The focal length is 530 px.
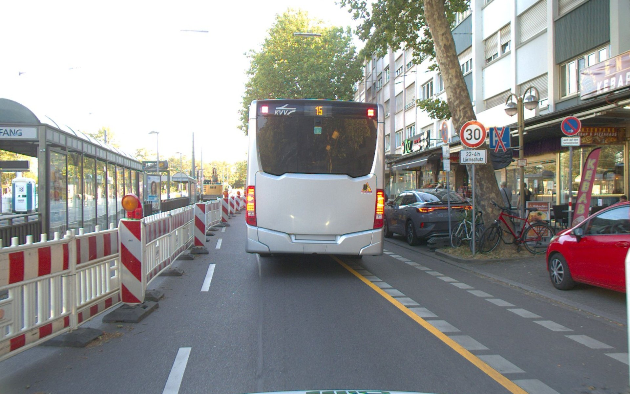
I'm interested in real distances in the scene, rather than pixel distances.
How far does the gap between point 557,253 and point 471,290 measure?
165 cm

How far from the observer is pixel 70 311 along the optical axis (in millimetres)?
5717

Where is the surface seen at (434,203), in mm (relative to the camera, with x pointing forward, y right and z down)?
(15026, 3245, 272)

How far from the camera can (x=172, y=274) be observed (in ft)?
31.5

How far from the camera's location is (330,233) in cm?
923

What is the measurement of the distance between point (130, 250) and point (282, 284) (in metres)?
3.01

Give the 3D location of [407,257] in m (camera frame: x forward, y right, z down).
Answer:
(13.00, 2.14, 1.49)

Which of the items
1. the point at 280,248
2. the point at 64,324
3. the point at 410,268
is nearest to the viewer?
the point at 64,324

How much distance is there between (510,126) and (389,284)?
436 inches

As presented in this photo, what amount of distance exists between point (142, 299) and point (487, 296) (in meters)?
5.01

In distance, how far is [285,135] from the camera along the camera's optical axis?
30.1ft

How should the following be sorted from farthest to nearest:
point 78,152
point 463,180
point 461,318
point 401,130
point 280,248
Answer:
point 401,130 > point 463,180 > point 78,152 > point 280,248 > point 461,318

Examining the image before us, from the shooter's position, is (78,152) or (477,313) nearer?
(477,313)

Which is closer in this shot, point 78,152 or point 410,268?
point 410,268

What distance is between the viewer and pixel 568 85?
18.6 m

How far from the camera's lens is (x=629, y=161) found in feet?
51.2

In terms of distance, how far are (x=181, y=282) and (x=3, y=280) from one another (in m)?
4.78

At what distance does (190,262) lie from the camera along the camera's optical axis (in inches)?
446

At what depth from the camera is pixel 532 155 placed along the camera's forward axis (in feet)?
68.9

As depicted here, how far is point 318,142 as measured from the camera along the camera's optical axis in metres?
9.23

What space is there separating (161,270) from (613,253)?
6933mm

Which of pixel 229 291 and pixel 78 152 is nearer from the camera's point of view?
pixel 229 291

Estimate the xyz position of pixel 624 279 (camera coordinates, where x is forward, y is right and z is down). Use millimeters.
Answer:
(7202, 4141, 1117)
